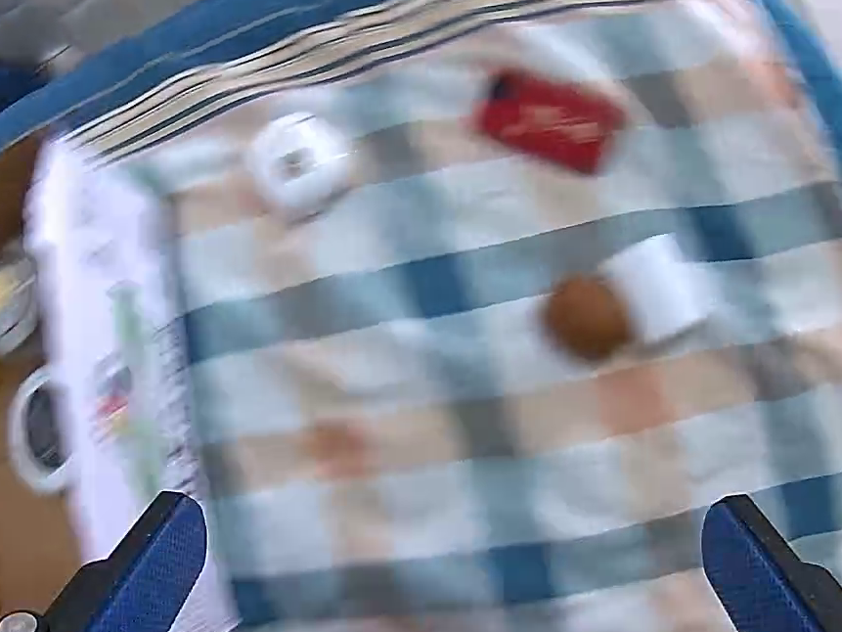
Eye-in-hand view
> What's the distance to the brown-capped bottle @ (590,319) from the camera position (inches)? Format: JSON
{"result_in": 10.0}
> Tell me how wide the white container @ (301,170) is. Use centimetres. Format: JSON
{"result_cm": 5.1}
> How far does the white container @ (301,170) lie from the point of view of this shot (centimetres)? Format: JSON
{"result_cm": 28.9}
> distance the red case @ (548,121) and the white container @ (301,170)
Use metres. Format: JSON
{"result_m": 0.124}
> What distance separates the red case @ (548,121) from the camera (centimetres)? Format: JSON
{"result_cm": 28.0}
